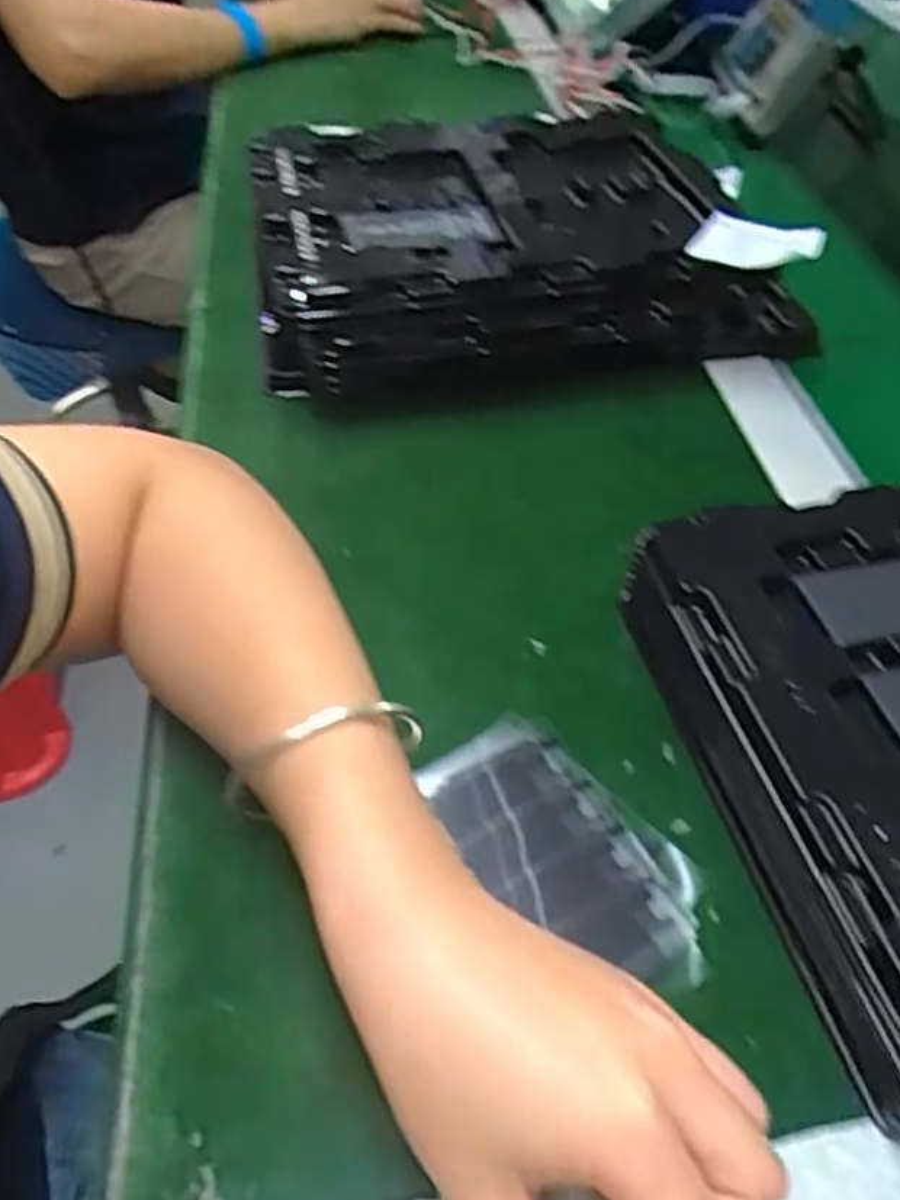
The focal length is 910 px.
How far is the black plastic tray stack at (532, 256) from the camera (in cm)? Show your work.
Opposite edges: (258, 296), (799, 256)
True span: about 34.2 cm
Span in the image = sqrt((799 - 258)^2 + (296 - 256)^2) = 542 px
Distance from the camera = focal length * true span / span in the image = 910 * 34.2 / 542 = 57.4 cm
